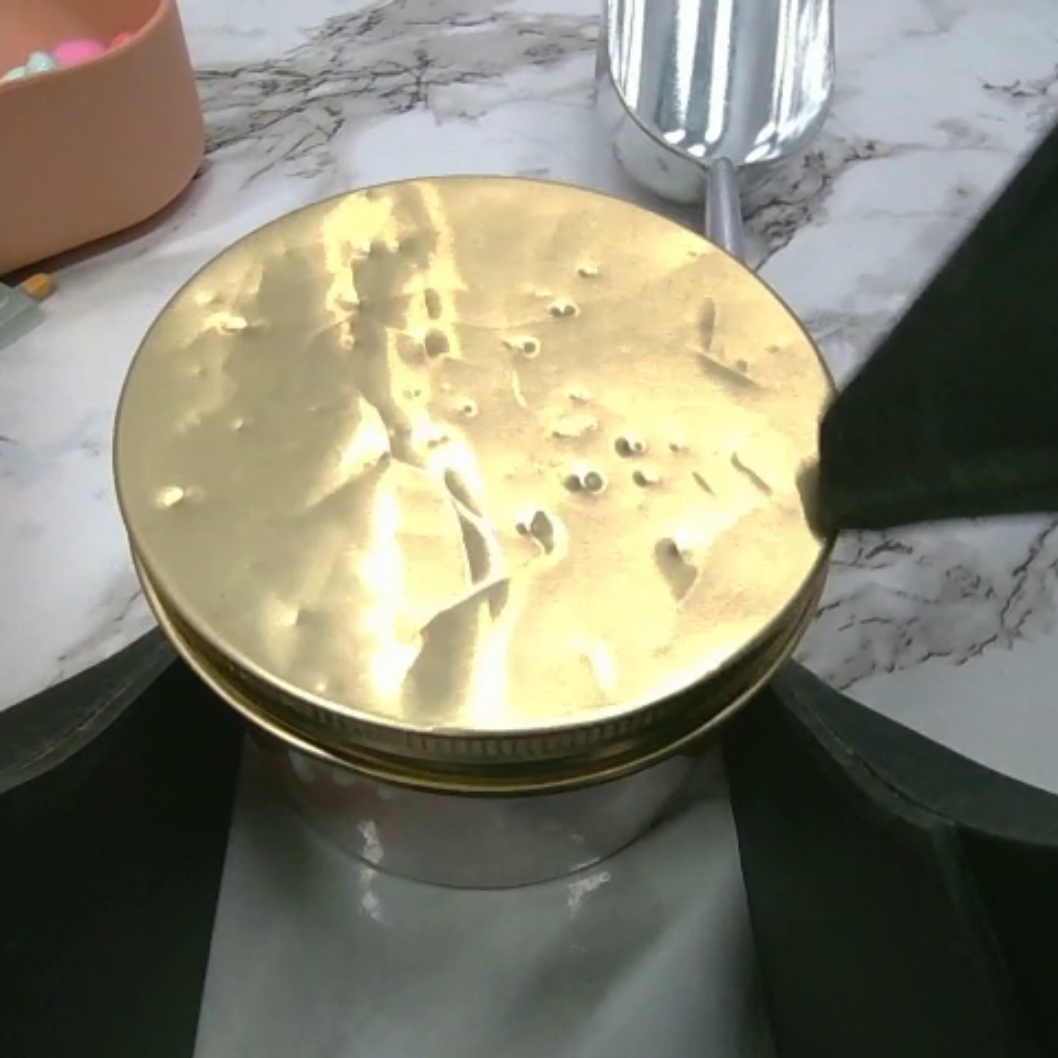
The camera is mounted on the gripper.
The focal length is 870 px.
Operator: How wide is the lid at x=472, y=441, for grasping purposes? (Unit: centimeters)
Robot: 7.2 cm.
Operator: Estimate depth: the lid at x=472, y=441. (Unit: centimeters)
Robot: 9.2 cm.
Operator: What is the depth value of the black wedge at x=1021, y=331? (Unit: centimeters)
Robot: 7.6 cm.
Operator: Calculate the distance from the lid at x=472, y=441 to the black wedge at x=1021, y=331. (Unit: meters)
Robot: 0.053 m.
